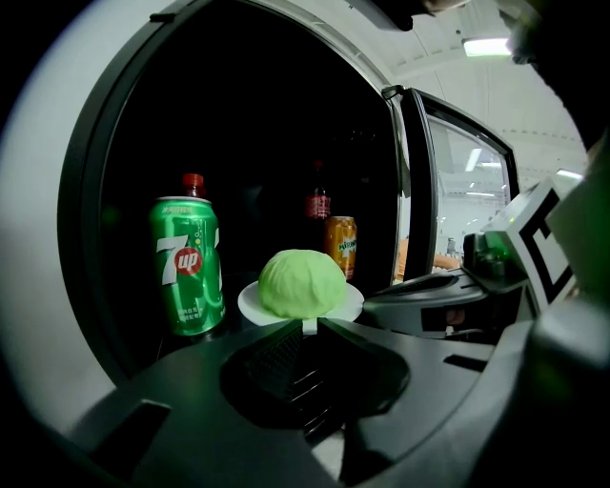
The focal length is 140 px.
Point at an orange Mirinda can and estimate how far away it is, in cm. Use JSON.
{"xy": [339, 229], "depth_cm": 22.9}
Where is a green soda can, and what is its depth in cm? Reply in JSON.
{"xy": [183, 222], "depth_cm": 8.0}
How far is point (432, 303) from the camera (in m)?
0.075
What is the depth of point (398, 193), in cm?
21.3
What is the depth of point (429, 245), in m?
0.179
